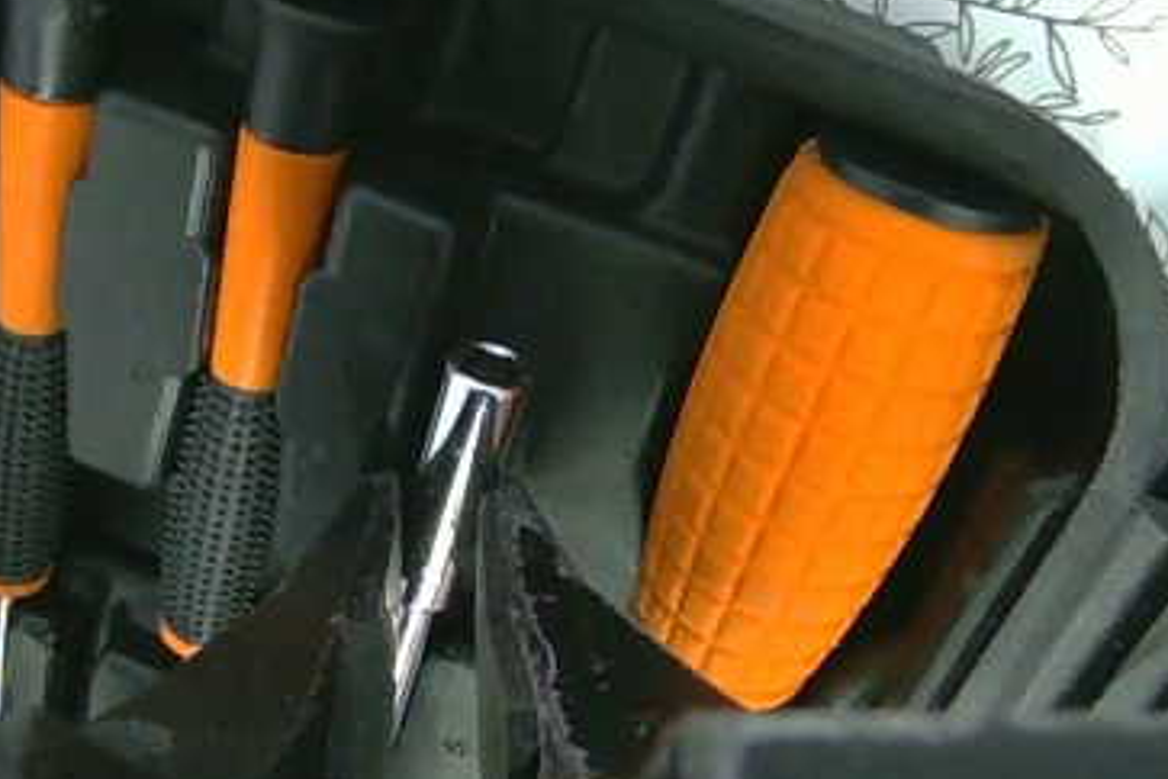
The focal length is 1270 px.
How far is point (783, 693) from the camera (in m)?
0.138
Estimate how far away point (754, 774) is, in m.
0.034
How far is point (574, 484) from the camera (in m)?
0.143
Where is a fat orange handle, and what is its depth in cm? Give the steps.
Pixel: (822, 416)
Edge pixels: (696, 370), (940, 478)
Span in the image = sqrt((940 - 696)^2 + (478 - 370)^2) = 267 px
Real span: about 2.6 cm
Depth = focal length * real span / span in the image = 1270 * 2.6 / 267 = 12.4 cm
